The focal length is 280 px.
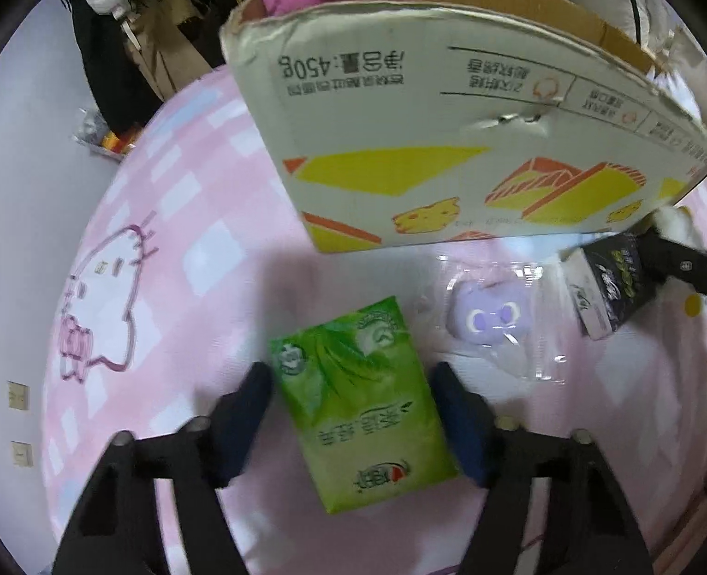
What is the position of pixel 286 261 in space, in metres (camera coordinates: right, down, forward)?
(-0.033, -0.013, 0.138)

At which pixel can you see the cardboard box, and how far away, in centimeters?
[448,145], 7.1 centimeters

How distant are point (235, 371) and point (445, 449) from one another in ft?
0.319

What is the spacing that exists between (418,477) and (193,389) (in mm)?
112

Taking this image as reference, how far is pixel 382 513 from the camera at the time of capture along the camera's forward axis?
0.094 metres

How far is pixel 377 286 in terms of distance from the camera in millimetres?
131

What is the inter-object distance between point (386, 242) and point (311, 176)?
0.056 meters

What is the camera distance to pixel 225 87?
0.241 meters

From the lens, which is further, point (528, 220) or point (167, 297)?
point (167, 297)

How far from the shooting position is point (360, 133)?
0.218ft

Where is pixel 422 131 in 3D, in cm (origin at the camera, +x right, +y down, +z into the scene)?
(1.8, -4.1, 6.6)

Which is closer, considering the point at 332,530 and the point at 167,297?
the point at 332,530

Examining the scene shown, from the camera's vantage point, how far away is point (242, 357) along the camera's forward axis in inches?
4.87

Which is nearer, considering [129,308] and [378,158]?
[378,158]

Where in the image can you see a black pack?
(609,287)

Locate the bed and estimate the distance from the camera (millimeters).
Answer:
(171,251), 152 millimeters

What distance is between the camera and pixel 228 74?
0.262 meters

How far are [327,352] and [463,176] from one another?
7.7 cm

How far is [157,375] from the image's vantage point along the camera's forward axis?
0.412 feet

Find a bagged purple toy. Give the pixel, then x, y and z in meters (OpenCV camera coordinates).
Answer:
(489,315), at (0.062, 0.013, 0.120)

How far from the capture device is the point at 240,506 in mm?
99
